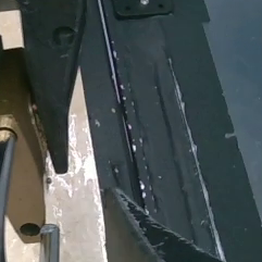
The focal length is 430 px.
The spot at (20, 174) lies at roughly 154 mm from the camera.
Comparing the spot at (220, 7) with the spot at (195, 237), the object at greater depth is the spot at (220, 7).
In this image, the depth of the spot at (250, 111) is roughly 484 mm.
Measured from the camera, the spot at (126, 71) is 477 mm away.
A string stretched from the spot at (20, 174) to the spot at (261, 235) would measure 333 mm.
